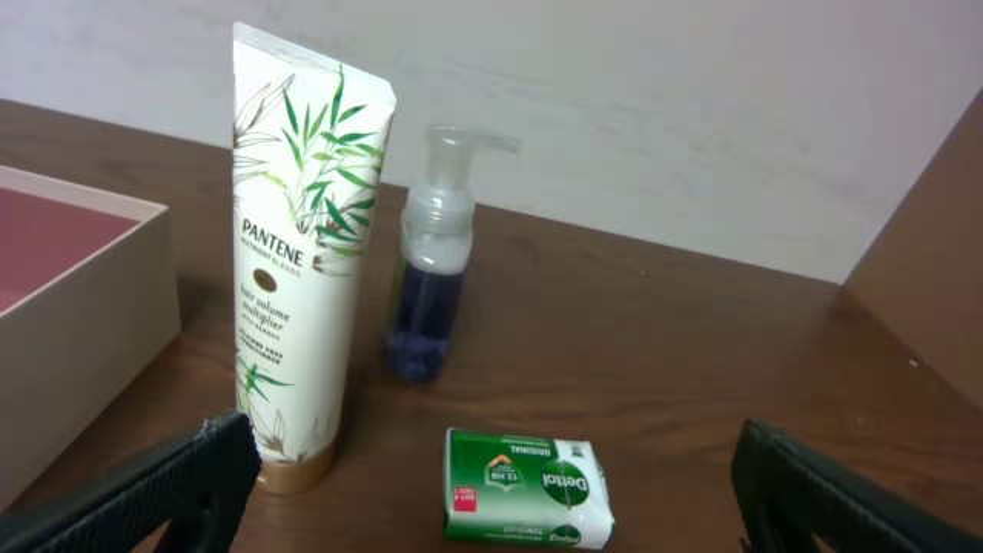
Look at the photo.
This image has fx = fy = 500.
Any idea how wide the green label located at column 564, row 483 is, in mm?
about 25 mm
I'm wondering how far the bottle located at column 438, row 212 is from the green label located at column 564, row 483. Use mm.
about 165 mm
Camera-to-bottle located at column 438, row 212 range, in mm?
about 292 mm
